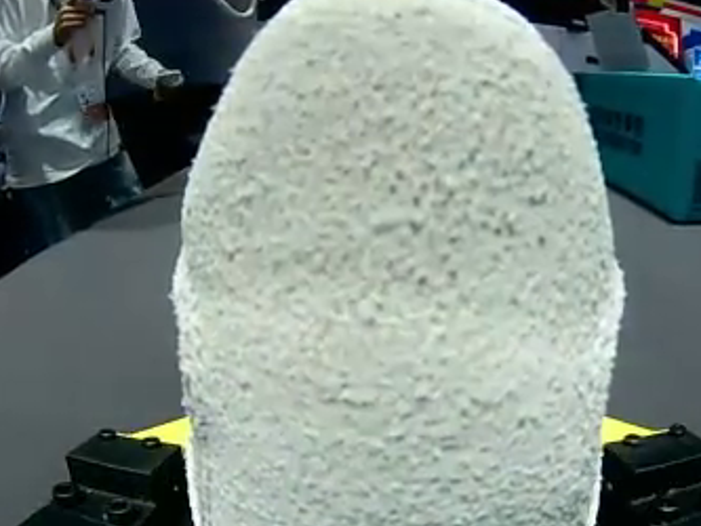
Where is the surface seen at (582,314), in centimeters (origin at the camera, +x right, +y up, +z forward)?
(3.0, -0.7, 5.2)

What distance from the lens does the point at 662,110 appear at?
337 mm

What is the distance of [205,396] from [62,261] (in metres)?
0.372

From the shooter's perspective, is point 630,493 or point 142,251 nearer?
point 630,493

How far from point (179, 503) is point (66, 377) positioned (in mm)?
159

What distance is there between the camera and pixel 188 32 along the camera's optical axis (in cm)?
238.1

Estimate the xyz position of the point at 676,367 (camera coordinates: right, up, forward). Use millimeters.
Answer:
(149, -50, 162)

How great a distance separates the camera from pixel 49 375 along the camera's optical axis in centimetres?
18.9

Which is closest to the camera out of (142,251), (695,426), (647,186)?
(695,426)

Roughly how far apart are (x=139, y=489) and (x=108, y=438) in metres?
0.018

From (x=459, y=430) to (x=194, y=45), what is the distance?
2.893 metres

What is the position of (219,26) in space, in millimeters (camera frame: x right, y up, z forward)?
(-816, 1417, 2350)

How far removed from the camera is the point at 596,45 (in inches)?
30.37

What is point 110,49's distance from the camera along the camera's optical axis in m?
1.099

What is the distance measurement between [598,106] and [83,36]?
4.123 ft

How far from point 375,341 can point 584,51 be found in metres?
2.855

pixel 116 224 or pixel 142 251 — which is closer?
pixel 142 251

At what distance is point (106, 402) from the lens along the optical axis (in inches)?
6.79

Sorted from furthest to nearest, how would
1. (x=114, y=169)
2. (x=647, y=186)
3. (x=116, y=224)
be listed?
1. (x=114, y=169)
2. (x=116, y=224)
3. (x=647, y=186)

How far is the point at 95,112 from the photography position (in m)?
1.089

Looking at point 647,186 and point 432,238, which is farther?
point 647,186

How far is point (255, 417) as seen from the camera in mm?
54

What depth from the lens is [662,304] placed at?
0.215m
